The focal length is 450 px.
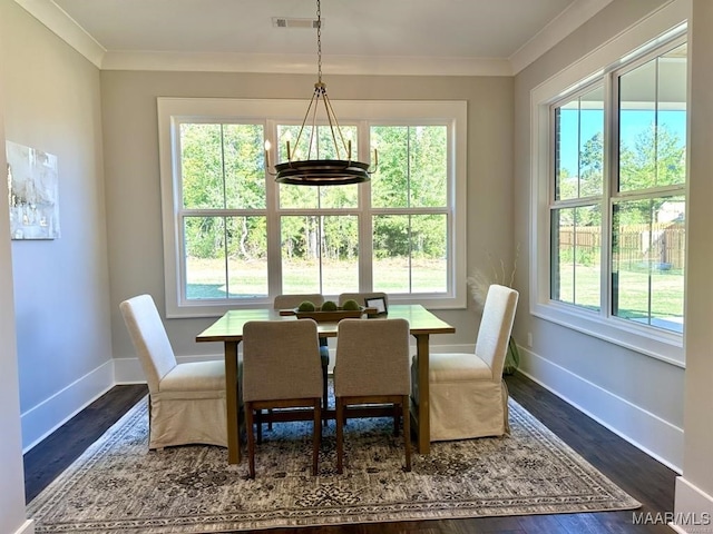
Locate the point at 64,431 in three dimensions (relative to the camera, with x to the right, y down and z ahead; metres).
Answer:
(-2.02, 1.14, 3.09)

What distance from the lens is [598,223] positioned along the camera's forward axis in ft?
10.7

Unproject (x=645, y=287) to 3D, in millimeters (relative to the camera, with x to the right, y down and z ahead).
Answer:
(1816, 129, 2811)

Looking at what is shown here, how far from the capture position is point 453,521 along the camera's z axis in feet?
6.72

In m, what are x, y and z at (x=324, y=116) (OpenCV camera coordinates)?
(-0.30, -1.42, 4.21)

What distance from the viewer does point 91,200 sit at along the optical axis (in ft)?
12.5

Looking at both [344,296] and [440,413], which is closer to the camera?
[440,413]

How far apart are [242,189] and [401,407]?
2547mm

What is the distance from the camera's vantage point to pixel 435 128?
4.37 metres

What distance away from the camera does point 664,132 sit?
2.65 meters

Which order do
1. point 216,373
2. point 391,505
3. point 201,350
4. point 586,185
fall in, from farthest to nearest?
point 201,350 > point 586,185 > point 216,373 > point 391,505

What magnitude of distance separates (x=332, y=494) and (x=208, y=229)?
2.78m

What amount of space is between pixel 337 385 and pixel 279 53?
9.95ft

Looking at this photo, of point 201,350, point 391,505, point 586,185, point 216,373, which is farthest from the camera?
point 201,350

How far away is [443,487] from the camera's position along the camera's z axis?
231 centimetres

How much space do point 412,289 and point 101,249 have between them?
2.88 metres

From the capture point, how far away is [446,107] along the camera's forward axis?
4262mm

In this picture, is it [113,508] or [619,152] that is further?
[619,152]

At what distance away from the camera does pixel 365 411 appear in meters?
2.73

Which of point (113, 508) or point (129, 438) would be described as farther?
point (129, 438)

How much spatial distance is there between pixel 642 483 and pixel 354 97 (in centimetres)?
362

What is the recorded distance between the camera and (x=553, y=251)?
12.9 ft

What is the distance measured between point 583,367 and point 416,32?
2.93 m
